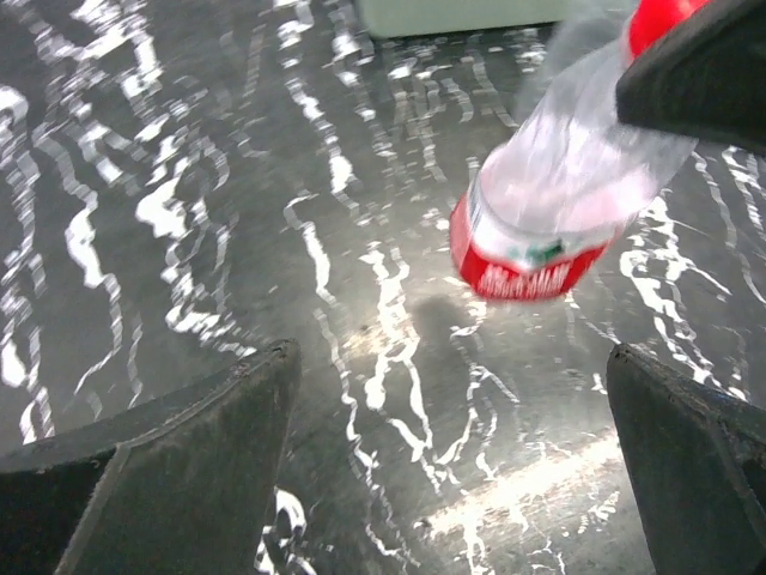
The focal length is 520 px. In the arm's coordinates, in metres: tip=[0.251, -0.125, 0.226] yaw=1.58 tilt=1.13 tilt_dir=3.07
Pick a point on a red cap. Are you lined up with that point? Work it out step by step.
Red cap: pixel (657, 26)
Where the gripper would land, going straight down: (403, 395)
Offset right in the image ≈ 0.042 m
Offset up in the image ≈ 0.072 m
Image right, in the arm's axes = (cos(yaw), sin(yaw)) = (cos(1.58), sin(1.58)) = (-0.009, 1.000)
Image up, in the arm's axes = (-sin(yaw), cos(yaw)) = (-1.000, -0.009)
Move = offset right × image right + offset up × image up = 0.042 × (-0.009, 1.000) + 0.072 × (-1.000, -0.009) = (-0.072, 0.041) m
Goal = tip + move = (0.251, -0.125) + (-0.072, 0.041) = (0.179, -0.084) m
Distance to move = √((-0.072)² + 0.041²) = 0.083 m
Lined up (within 0.02 m)? 0.083 ≥ 0.02, so no
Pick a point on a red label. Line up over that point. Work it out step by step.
Red label: pixel (496, 280)
Where the gripper would land, going straight down: (403, 395)
Offset right in the image ≈ 0.028 m
Offset up in the image ≈ 0.040 m
Image right, in the arm's axes = (cos(yaw), sin(yaw)) = (cos(1.58), sin(1.58)) = (-0.009, 1.000)
Image up, in the arm's axes = (-sin(yaw), cos(yaw)) = (-1.000, -0.009)
Move = offset right × image right + offset up × image up = 0.028 × (-0.009, 1.000) + 0.040 × (-1.000, -0.009) = (-0.040, 0.028) m
Goal = tip + move = (0.251, -0.125) + (-0.040, 0.028) = (0.211, -0.097) m
Distance to move = √((-0.040)² + 0.028²) = 0.049 m
Lined up already (within 0.02 m)? 0.049 ≥ 0.02, so no
